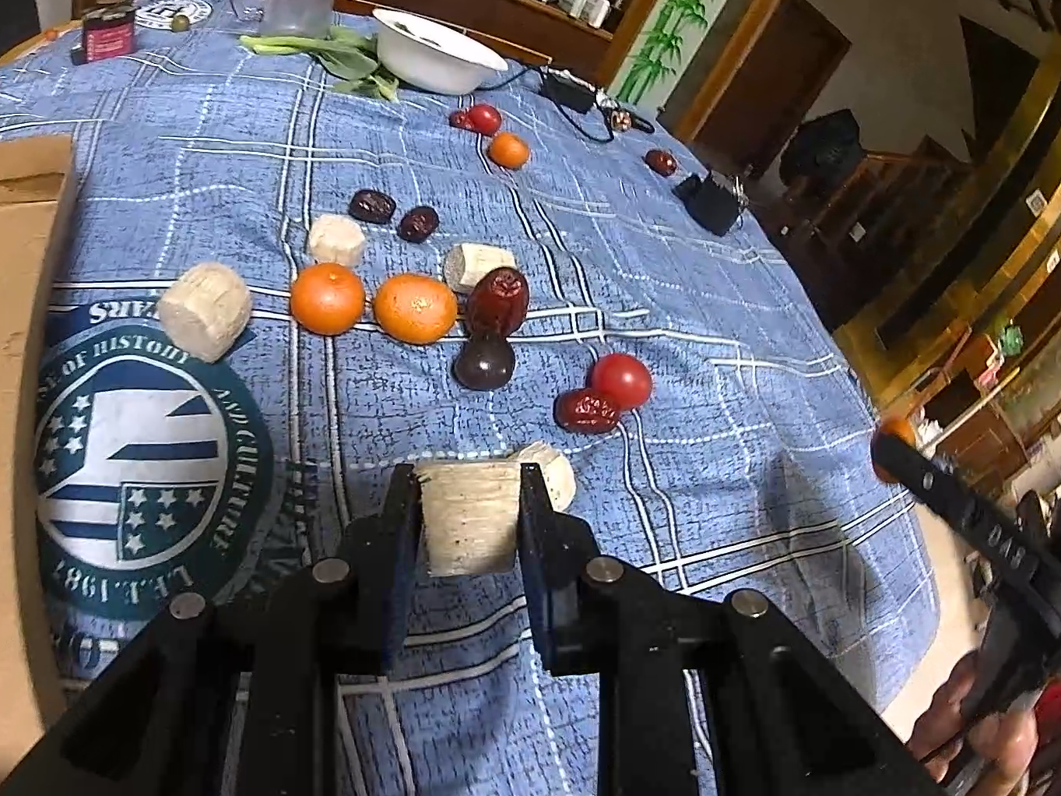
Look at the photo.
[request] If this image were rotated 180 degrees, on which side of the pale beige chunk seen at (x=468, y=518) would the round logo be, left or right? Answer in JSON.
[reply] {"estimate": "right"}
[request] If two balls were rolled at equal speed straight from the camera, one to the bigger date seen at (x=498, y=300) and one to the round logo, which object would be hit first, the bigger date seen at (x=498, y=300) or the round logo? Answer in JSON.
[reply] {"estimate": "the round logo"}
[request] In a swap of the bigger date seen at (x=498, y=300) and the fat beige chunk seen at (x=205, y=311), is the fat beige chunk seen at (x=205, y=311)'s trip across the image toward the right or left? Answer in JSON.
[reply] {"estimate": "right"}
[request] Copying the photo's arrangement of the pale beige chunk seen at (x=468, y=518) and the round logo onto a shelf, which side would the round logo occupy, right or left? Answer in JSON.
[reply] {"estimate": "left"}
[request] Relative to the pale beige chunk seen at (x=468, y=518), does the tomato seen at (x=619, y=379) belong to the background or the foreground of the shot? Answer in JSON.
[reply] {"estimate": "the background"}
